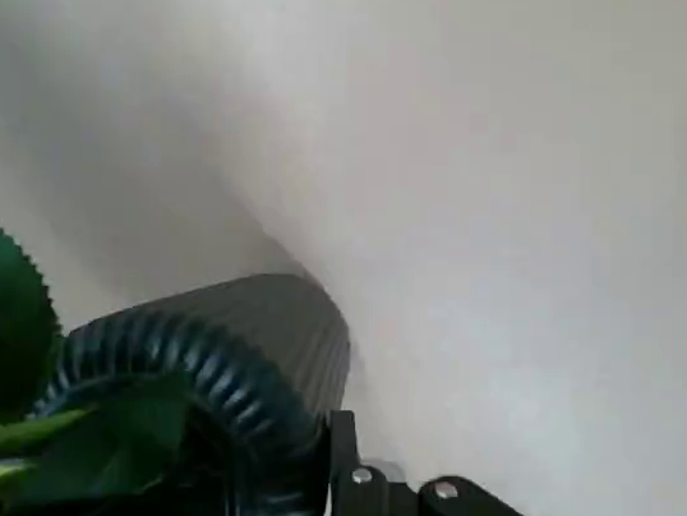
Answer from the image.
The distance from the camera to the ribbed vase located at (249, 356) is 0.126 m.
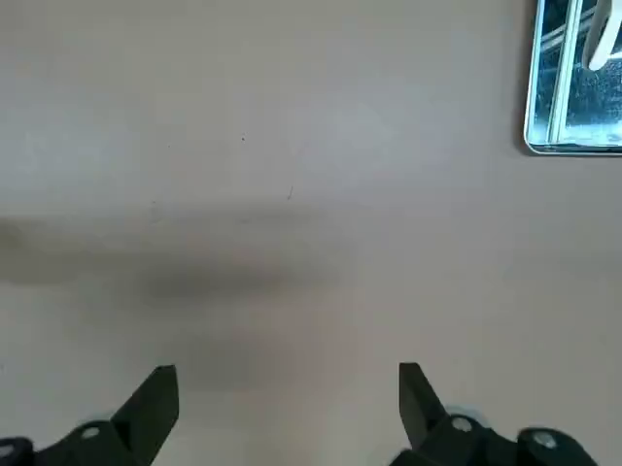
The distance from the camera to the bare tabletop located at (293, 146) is 0.514 m.
